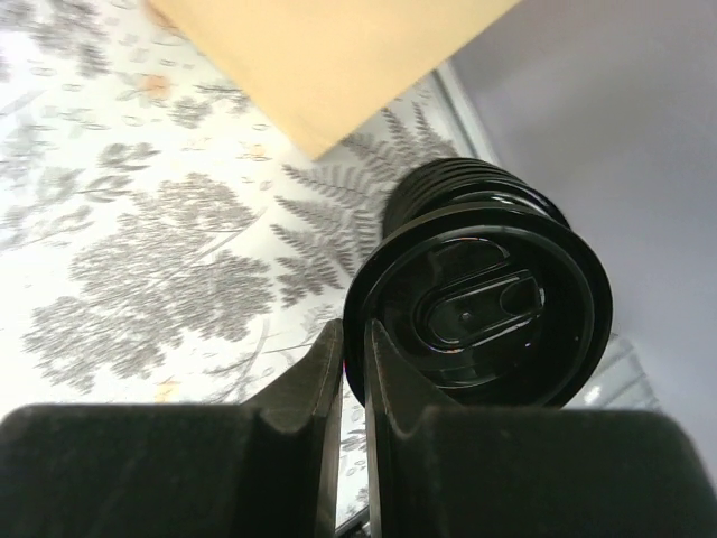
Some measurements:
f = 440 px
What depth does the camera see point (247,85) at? 0.26 meters.
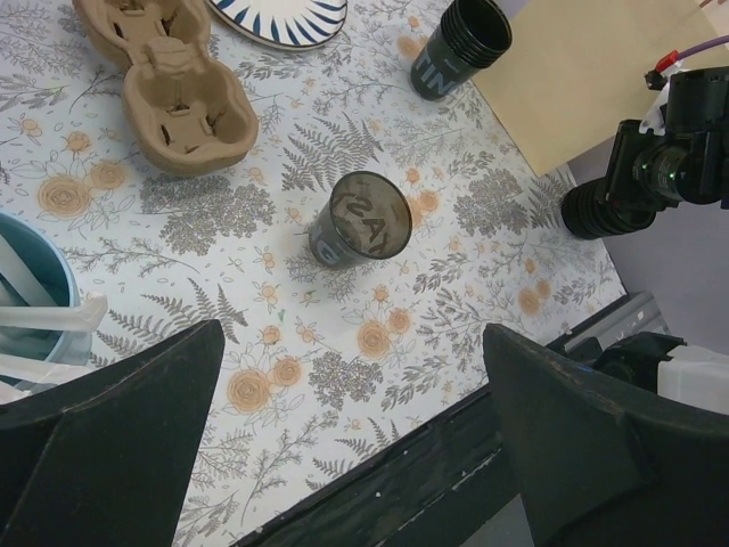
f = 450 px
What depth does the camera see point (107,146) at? 0.42 meters.
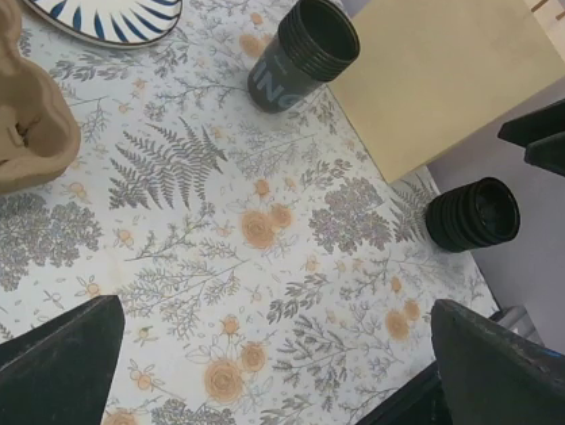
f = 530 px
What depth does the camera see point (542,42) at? 0.58 meters.
